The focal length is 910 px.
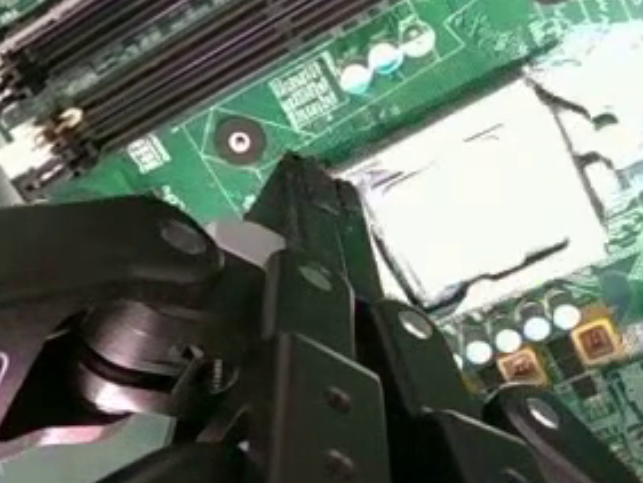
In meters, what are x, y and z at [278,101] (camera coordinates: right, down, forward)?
(-0.010, -0.032, 0.207)

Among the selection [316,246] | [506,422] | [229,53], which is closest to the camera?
[506,422]

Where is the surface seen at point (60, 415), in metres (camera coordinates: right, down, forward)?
(-0.031, 0.021, 0.105)

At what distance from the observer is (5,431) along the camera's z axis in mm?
99

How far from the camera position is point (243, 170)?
0.703ft

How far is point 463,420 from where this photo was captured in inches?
4.06

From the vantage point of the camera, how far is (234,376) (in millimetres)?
108

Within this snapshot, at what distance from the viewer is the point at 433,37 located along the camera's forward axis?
19.8 cm

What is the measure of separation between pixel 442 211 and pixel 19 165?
96 millimetres

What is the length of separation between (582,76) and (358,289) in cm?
9.4

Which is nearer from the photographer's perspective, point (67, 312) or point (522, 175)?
point (67, 312)

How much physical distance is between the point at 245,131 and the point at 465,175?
51mm

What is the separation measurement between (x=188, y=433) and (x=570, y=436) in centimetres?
5.0

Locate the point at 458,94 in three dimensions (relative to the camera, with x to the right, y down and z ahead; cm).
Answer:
(3.0, -3.2, 20.4)

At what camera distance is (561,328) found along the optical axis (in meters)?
0.218

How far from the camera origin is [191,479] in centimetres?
8.2

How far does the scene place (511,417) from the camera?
4.69 inches

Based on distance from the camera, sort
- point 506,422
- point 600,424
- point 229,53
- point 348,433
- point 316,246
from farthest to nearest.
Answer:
1. point 600,424
2. point 229,53
3. point 316,246
4. point 506,422
5. point 348,433

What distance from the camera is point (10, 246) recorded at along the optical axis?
0.096 meters

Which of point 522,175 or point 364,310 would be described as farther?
point 522,175

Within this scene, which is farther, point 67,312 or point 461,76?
point 461,76

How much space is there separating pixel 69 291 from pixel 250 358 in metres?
0.023
